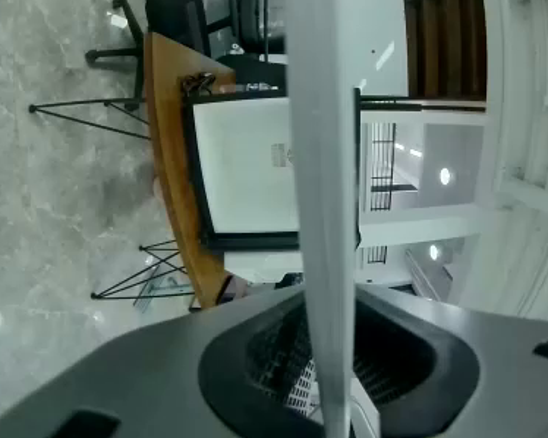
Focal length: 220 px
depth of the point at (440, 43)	4.5 ft
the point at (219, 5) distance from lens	5.2 ft
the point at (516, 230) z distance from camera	4.1 ft
